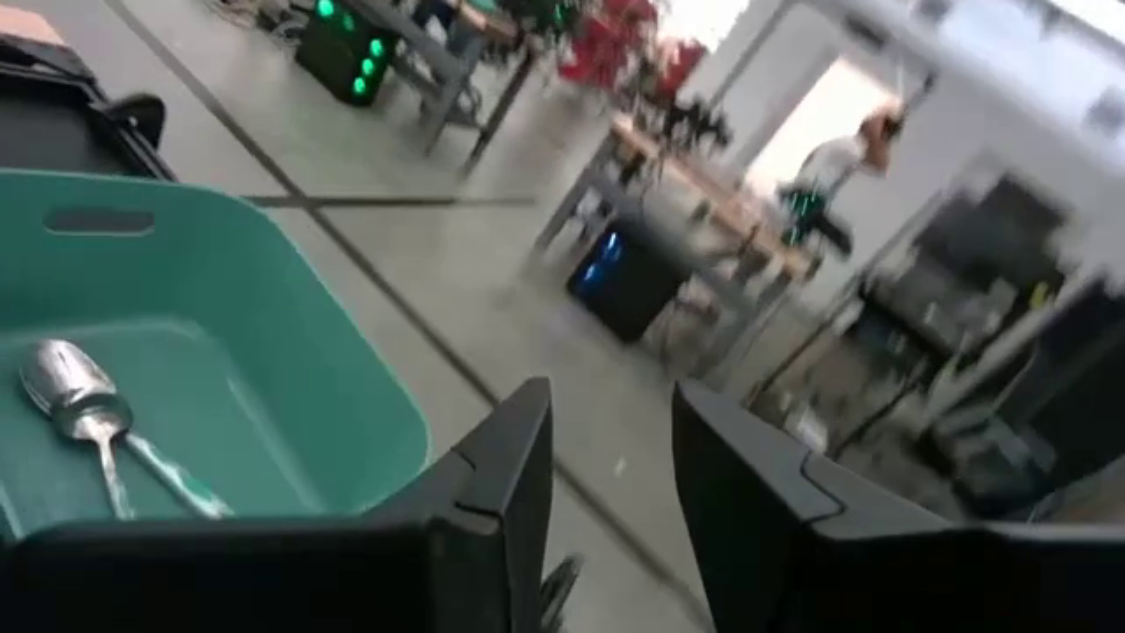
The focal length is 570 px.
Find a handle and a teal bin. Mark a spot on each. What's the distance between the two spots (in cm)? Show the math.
Handle: pixel (188, 489), depth ≈ 35.6 cm
Teal bin: pixel (153, 273), depth ≈ 41.9 cm
Offset across the image ≈ 15.7 cm
Depth offset = 41.9 - 35.6 = 6.3 cm
Distance = √(offset across the image² + depth offset²) = √(15.7² + 6.3²) = 16.9 cm
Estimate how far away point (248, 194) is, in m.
2.09
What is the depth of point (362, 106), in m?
3.36
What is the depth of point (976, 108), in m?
2.98
